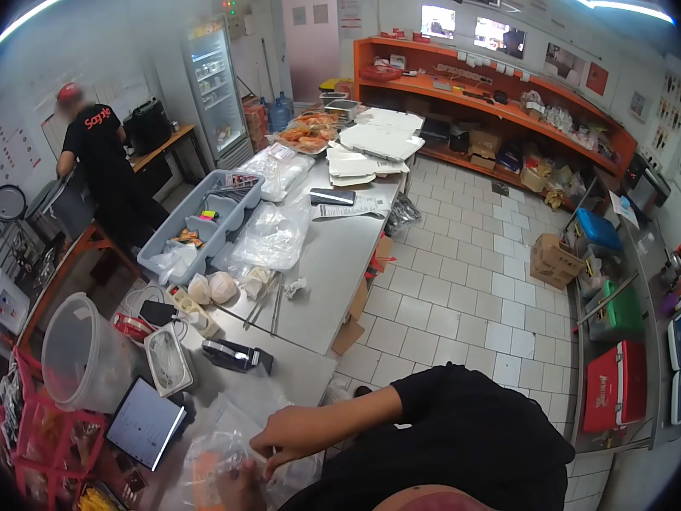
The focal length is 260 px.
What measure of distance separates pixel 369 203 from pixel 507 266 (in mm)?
1493

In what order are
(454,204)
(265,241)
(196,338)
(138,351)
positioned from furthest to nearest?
(454,204), (265,241), (196,338), (138,351)

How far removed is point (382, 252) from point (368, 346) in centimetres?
54.7

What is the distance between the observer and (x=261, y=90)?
293.4 centimetres

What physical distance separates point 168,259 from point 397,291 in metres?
1.359

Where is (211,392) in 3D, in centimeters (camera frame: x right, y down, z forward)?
(-34.2, 36.5, 56.5)

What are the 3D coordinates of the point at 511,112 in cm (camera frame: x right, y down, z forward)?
(168.6, -139.3, 187.7)

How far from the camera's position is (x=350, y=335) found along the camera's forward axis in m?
1.354

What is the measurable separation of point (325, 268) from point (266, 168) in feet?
1.875

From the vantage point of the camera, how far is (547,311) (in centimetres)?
146.1

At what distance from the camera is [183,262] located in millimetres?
704

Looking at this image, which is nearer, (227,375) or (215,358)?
(215,358)

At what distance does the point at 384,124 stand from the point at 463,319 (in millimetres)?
1282

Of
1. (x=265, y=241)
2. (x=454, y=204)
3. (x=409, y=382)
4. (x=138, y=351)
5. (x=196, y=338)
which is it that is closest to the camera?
(x=409, y=382)

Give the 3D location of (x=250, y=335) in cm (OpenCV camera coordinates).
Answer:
(-23.8, 21.2, 64.3)

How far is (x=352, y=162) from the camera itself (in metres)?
1.079

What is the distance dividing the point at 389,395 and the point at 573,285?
6.955 ft

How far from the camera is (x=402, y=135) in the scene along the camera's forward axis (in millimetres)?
1222

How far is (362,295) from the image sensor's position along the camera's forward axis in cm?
135.9

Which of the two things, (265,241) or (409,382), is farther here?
(265,241)

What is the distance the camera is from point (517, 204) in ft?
7.219

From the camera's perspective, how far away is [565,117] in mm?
1671
